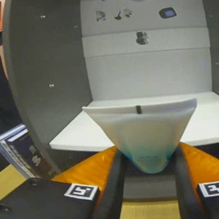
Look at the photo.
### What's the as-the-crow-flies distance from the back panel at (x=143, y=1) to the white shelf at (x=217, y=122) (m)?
0.449 metres.

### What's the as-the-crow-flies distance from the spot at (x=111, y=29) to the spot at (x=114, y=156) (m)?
0.485 metres.

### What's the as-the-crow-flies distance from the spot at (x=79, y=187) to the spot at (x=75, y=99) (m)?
0.405 metres.

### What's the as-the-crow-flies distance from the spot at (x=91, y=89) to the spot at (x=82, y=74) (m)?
0.076 metres.

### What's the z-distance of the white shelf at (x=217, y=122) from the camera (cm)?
31.1 centimetres.

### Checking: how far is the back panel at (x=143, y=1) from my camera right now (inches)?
17.4 inches.

